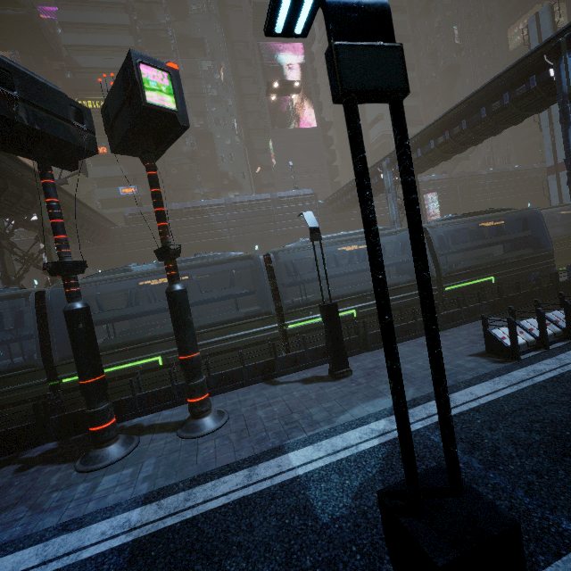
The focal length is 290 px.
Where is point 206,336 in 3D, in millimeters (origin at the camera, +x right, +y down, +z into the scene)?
(-3105, 2017, 11227)

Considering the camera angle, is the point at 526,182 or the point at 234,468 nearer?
the point at 234,468

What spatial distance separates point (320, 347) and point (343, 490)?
20.5ft

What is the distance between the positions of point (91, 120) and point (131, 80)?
2441 mm

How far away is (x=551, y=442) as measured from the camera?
5043mm

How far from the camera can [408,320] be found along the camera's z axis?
45.5 ft

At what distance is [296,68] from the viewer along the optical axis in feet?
198

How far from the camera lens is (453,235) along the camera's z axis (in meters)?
16.8

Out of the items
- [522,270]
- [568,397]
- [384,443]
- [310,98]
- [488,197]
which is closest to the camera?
[384,443]

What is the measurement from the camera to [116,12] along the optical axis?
40625 mm

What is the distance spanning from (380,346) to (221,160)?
45028mm

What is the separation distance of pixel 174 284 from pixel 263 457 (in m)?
4.78

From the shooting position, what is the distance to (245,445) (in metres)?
6.65

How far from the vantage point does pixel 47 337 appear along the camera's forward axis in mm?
10320

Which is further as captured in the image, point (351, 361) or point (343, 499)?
point (351, 361)

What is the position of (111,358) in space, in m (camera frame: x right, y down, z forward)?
(-6.31, 2.63, 10.33)

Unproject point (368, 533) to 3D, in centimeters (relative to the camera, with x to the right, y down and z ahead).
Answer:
(118, 349, 402)

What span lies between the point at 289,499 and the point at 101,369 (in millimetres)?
5597

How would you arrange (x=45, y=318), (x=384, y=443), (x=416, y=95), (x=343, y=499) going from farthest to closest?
1. (x=416, y=95)
2. (x=45, y=318)
3. (x=384, y=443)
4. (x=343, y=499)

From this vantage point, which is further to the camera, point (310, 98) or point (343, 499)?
point (310, 98)

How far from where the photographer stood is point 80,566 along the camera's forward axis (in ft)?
14.2

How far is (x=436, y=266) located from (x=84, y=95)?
50.4 metres

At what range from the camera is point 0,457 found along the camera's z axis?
326 inches
